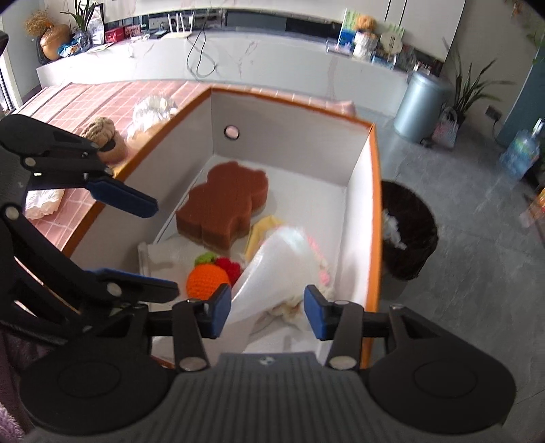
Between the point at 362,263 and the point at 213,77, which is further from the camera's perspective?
the point at 213,77

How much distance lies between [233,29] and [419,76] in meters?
1.214

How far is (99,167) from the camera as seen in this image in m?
0.145

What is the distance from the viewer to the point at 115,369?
49mm

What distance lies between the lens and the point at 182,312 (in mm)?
85

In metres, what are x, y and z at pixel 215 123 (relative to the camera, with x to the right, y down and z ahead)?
(-0.074, -0.148, 0.329)

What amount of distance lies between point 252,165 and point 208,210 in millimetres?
135

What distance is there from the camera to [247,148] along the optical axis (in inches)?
13.84

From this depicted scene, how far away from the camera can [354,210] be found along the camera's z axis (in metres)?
0.275

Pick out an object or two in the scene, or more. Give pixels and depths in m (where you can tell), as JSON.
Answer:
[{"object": "plastic bag", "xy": [272, 266]}, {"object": "black waste bin", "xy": [408, 228], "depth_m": 0.662}]

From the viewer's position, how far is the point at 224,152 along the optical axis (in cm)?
36.9

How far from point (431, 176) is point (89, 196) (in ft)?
4.489

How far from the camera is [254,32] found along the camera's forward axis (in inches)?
51.40

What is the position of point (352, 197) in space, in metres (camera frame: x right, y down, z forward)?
(0.104, -0.041, 0.304)

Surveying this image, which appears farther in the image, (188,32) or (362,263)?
(188,32)

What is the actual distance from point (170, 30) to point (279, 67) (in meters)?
0.862

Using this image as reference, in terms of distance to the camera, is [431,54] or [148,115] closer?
[148,115]

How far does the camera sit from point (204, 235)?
25.5cm
